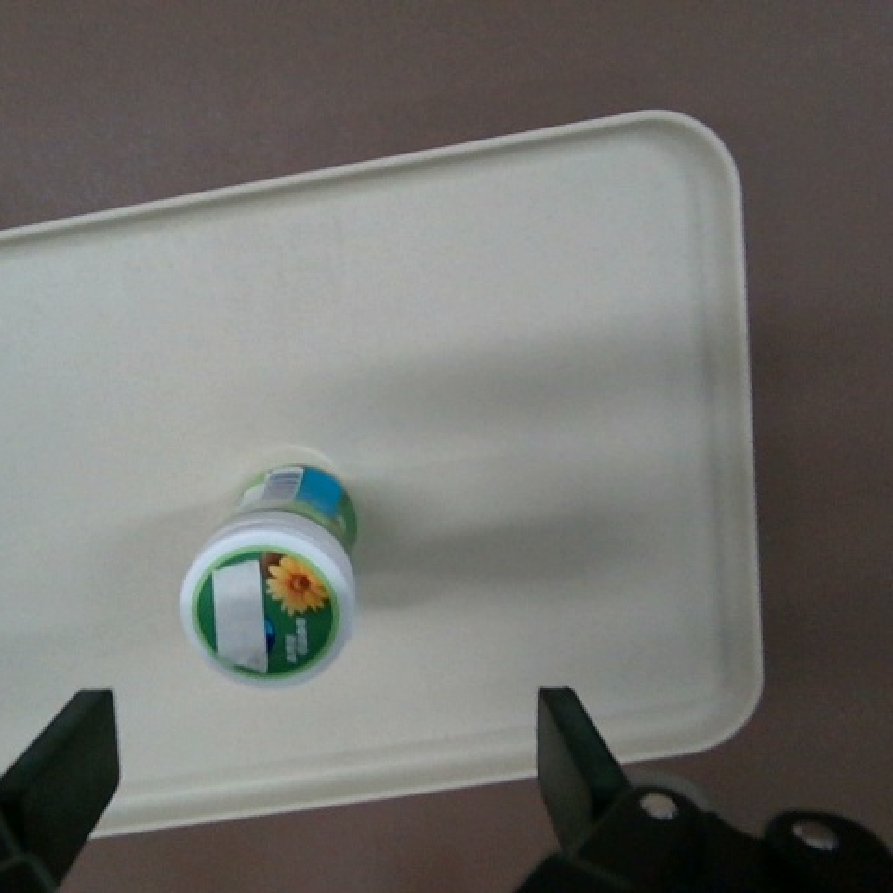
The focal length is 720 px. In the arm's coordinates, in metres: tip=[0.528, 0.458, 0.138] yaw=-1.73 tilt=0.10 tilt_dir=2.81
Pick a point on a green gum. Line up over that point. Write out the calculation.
Green gum: at (270, 588)
Going straight down, the gripper lands at: (348, 568)
Gap right in the picture: about -0.024 m
Gap up in the picture: about -0.005 m
Picture right, in the arm's axes = (cos(yaw), sin(yaw)) = (cos(-1.73), sin(-1.73)) = (-0.159, -0.987)
Picture up, in the arm's axes = (-sin(yaw), cos(yaw)) = (0.987, -0.159)
Move = gap right * picture right + gap up * picture up = -0.024 * (-0.159, -0.987) + (-0.005) * (0.987, -0.159) = (-0.001, 0.024) m
New position = tip + move = (0.528, 0.458) + (-0.001, 0.024) = (0.527, 0.482) m
Length of the move = sqrt((-0.001)^2 + 0.024^2) = 0.024 m
Lined up before moving (within 0.02 m)? 0.024 >= 0.02, so no
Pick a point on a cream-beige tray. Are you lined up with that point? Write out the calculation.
Cream-beige tray: at (553, 337)
Going straight down, the gripper lands at: (348, 568)
Gap right in the picture: about 0.079 m
Gap up in the picture: about 0.064 m
Picture right, in the arm's axes = (cos(yaw), sin(yaw)) = (cos(-1.73), sin(-1.73)) = (-0.159, -0.987)
Picture up, in the arm's axes = (-sin(yaw), cos(yaw)) = (0.987, -0.159)
Move = gap right * picture right + gap up * picture up = 0.079 * (-0.159, -0.987) + 0.064 * (0.987, -0.159) = (0.051, -0.088) m
New position = tip + move = (0.528, 0.458) + (0.051, -0.088) = (0.579, 0.370) m
Length of the move = sqrt(0.051^2 + (-0.088)^2) = 0.102 m
Lined up (within 0.02 m)? 0.102 >= 0.02, so no
